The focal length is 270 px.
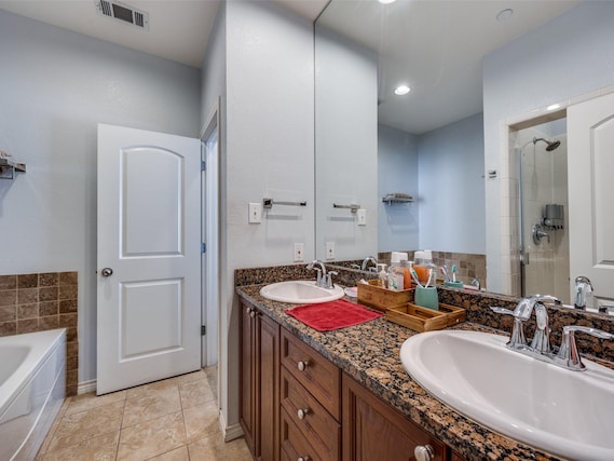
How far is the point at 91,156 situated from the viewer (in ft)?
7.00

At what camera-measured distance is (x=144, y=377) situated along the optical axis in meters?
2.16

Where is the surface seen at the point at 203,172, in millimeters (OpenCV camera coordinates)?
(-893, -509, 2403)

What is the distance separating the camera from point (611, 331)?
0.64 m

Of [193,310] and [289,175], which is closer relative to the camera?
[289,175]

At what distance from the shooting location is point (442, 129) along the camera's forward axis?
1163mm

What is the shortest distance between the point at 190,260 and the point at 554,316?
7.58ft

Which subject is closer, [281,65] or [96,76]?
[281,65]

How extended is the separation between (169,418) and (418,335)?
1.77 metres

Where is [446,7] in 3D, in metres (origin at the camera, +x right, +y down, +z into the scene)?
(0.65, -1.03, 1.21)

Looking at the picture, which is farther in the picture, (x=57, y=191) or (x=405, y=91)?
(x=57, y=191)

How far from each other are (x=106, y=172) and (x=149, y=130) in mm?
511

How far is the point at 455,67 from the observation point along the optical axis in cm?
116

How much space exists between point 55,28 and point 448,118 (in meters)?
2.76

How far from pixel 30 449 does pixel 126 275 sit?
1.02 meters

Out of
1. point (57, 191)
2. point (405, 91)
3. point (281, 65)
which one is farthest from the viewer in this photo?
point (57, 191)

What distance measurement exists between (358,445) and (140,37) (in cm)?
284

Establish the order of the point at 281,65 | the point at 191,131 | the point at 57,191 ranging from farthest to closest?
the point at 191,131, the point at 57,191, the point at 281,65

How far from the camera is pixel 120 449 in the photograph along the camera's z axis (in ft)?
5.01

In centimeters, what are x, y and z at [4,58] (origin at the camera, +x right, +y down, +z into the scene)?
(-201, -115, 191)

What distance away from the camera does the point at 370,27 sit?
157 cm

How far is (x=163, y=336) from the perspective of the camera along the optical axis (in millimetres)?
2229

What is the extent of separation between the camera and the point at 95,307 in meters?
2.14
